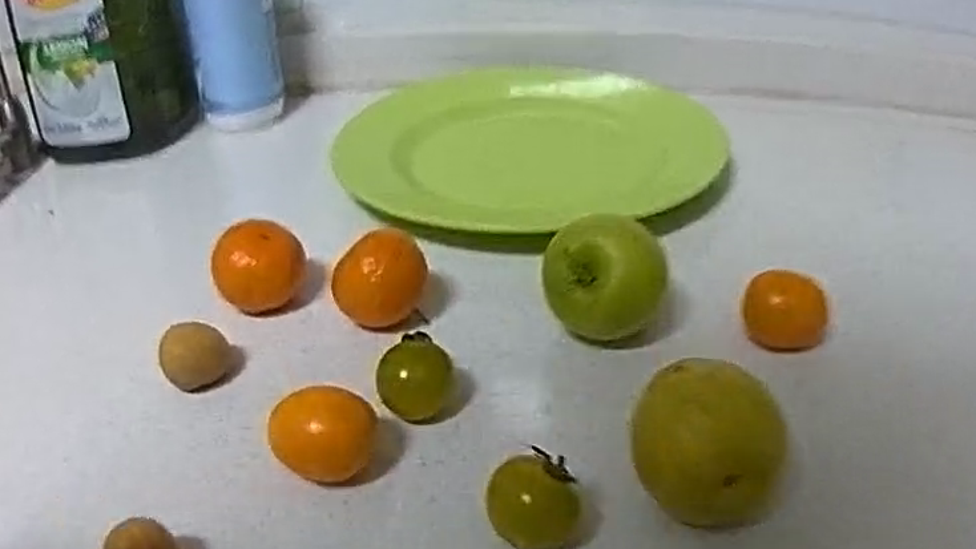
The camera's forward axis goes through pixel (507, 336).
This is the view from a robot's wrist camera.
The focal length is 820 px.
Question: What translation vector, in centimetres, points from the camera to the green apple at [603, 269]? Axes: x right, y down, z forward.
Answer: (3.0, -3.4, 30.5)

